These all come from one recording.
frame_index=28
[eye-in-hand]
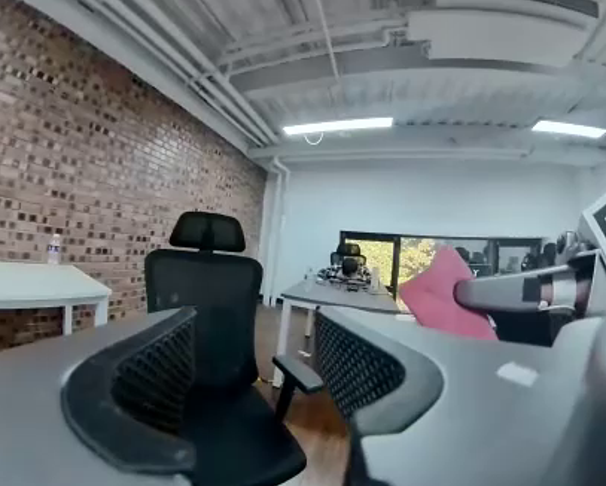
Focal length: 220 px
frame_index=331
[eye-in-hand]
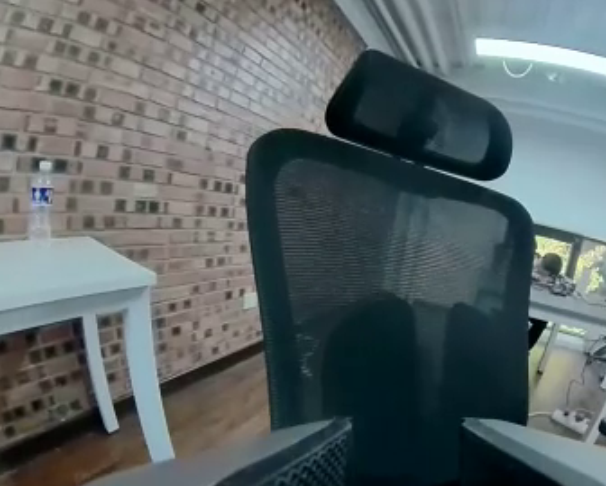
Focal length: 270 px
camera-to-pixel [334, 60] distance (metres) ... 1.81
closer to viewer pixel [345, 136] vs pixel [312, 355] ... pixel [312, 355]
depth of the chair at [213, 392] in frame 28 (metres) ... 0.80
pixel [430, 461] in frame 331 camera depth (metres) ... 0.29
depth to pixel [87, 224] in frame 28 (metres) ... 1.12
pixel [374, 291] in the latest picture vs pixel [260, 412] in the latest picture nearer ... pixel [374, 291] in the latest picture
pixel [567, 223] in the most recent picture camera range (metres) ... 2.12
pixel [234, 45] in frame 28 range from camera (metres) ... 1.50
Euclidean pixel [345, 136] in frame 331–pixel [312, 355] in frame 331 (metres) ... 0.33
